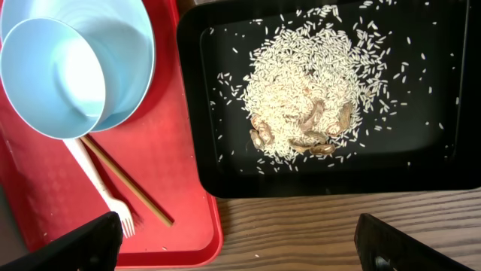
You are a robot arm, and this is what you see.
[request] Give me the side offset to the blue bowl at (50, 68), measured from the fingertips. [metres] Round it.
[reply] left 0.22 metres
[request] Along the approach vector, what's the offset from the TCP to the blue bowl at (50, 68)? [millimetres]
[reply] about 217 millimetres
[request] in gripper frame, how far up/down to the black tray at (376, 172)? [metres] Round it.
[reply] down 0.07 metres
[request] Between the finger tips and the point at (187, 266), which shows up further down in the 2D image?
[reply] the point at (187, 266)
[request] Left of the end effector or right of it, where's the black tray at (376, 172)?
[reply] right
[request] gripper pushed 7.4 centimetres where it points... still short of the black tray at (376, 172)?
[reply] yep
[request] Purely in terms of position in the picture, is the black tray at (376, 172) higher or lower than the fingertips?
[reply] higher
